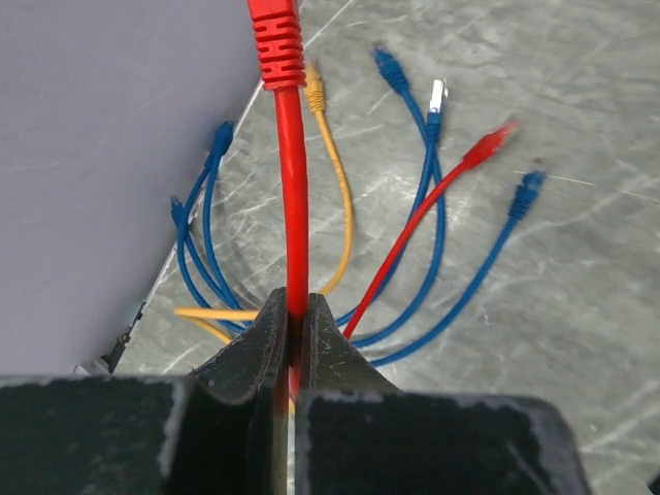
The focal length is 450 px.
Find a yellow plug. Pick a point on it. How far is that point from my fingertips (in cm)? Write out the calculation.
Where the fingertips would meet: at (303, 302), depth ≈ 14.9 cm
Yellow plug: at (315, 97), depth ≈ 34.8 cm
Ahead = object depth - fingertip depth = 34.8 - 14.9 = 19.9 cm
Right of the fingertips ≈ 0.1 cm
Down from the fingertips ≈ -13.7 cm
Distance = √(ahead² + right² + down²) = √(19.9² + 0.1² + (-13.7)²) = 24.2 cm
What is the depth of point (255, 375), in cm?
7.9
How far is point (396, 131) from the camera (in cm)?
33.4
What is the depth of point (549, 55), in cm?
29.8
